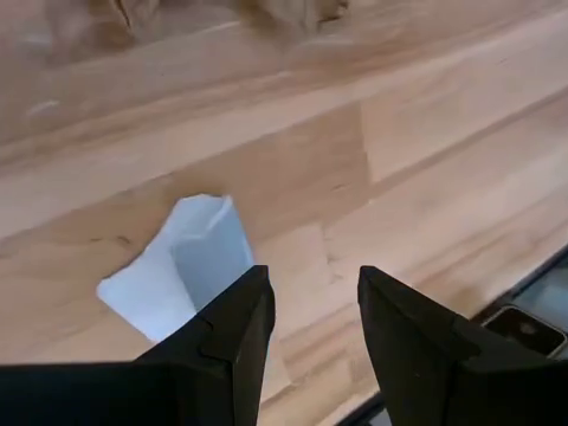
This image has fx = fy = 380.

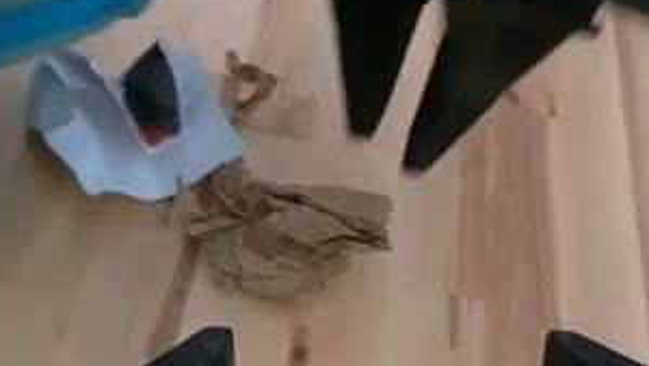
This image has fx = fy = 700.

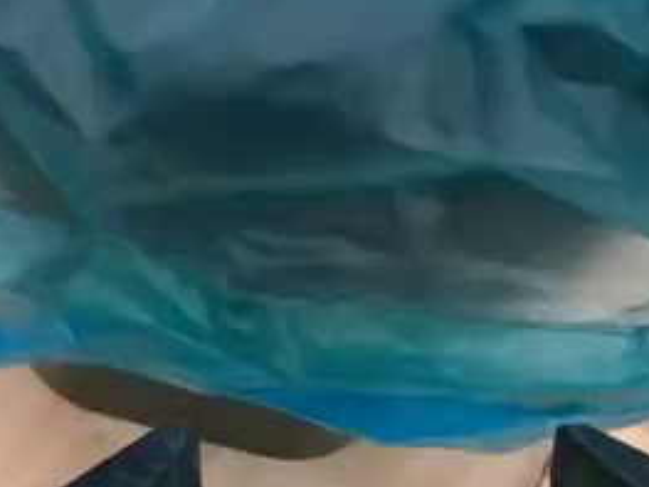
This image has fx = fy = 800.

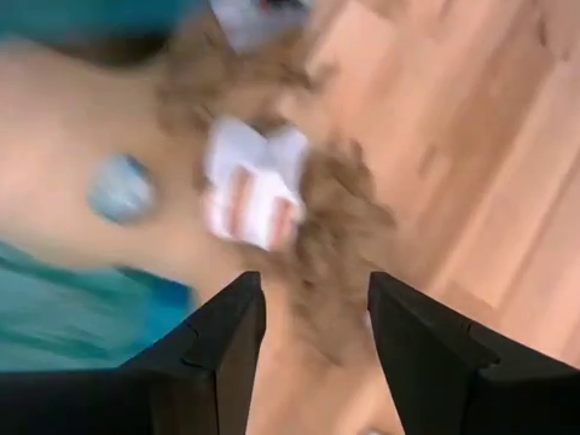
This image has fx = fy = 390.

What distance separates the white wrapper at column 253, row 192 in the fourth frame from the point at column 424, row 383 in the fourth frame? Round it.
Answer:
18 cm
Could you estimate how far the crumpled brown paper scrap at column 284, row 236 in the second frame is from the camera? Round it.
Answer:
29 cm
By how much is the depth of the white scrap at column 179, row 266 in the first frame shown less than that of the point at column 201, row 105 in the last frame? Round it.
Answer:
13 cm
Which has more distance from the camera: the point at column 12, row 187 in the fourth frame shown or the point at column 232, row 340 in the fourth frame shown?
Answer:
the point at column 12, row 187 in the fourth frame shown
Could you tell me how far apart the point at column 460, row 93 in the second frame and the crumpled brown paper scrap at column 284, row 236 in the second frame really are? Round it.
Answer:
10 cm
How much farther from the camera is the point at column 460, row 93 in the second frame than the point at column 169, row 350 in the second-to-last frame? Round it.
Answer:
10 cm
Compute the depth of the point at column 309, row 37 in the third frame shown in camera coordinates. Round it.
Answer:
11 cm
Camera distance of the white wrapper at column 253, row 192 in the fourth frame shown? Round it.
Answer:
24 cm
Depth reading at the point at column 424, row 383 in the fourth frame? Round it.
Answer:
7 cm
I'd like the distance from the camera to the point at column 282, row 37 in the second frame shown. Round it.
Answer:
39 cm
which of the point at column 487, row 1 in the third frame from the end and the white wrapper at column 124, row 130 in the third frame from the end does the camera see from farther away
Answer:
the white wrapper at column 124, row 130 in the third frame from the end
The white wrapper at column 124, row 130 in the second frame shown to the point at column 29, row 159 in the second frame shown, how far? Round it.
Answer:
4 cm
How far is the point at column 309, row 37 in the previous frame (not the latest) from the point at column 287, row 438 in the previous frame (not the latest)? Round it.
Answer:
21 cm
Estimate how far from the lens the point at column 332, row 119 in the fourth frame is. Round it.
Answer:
30 cm
